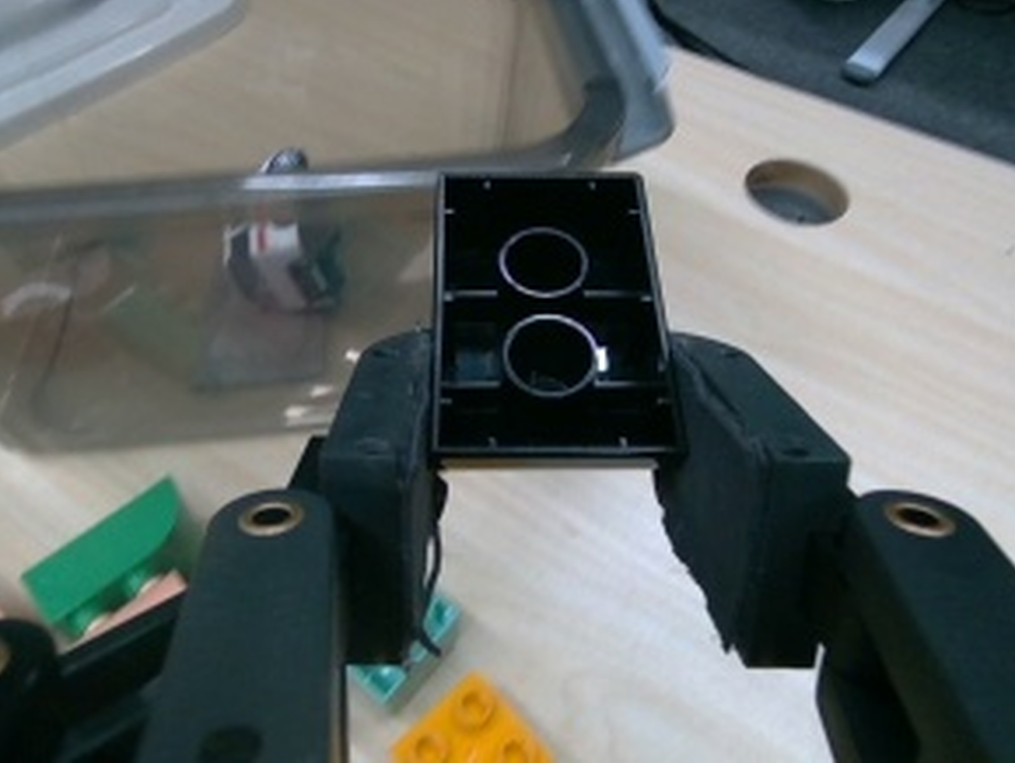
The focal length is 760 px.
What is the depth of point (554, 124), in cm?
23.3
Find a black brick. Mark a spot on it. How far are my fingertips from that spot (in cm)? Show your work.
Where the fingertips would meet: at (542, 387), depth ≈ 11.2 cm
Black brick: at (547, 309), depth ≈ 9.8 cm
Forward = object depth − fingertip depth = 9.8 − 11.2 = -1.4 cm
Right of the fingertips ≈ 0.0 cm
Down from the fingertips ≈ -1.1 cm
Distance = √(forward² + right² + down²) = √((-1.4)² + 0.0² + (-1.1)²) = 1.8 cm
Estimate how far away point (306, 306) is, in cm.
21.6
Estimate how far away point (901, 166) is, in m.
0.385
